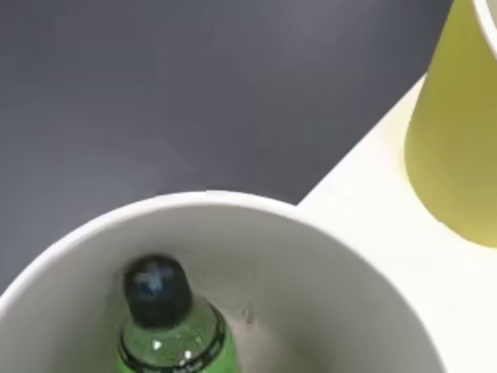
Q1. width of the black cap seen at (153, 291)?
A1. roughly 3.0 cm

Q2. i need the depth for the black cap seen at (153, 291)
A2. roughly 29.3 cm

